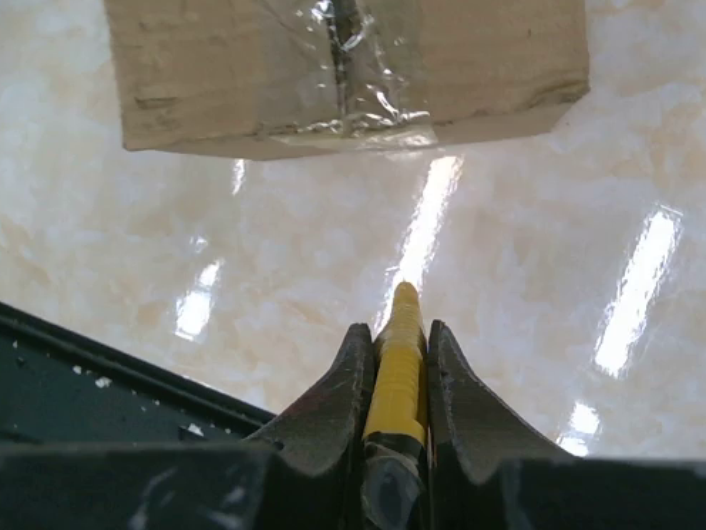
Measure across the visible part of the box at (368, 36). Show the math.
Real size ≈ 16.7 cm
Edge pixels: (111, 36), (585, 36)
Size in pixels = 585 - 111 = 474 px
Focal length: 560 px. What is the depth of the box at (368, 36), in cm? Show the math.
Distance = focal length * real size / size in pixels = 560 * 16.7 / 474 = 19.7 cm
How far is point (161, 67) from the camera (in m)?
0.200
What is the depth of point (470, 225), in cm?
29.4
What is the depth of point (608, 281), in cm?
28.7
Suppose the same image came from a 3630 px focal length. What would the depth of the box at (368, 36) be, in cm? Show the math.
Distance = focal length * real size / size in pixels = 3630 * 16.7 / 474 = 127.9 cm
